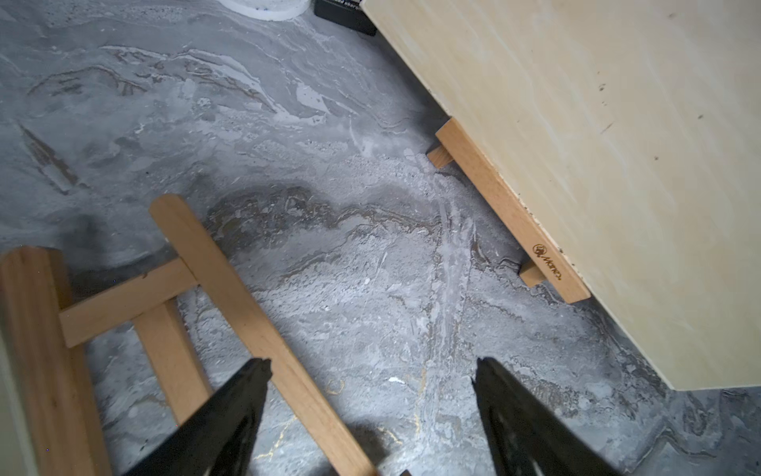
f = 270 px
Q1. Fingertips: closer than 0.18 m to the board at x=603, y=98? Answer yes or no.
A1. No.

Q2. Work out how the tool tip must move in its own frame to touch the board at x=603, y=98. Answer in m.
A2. It's 0.163 m to the right, 0.078 m up and 0.145 m forward in the gripper's frame.

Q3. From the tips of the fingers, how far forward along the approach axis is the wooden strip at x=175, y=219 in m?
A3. 0.086 m or so.

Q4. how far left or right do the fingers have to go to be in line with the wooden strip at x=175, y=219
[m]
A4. Should be 0.123 m to the left.

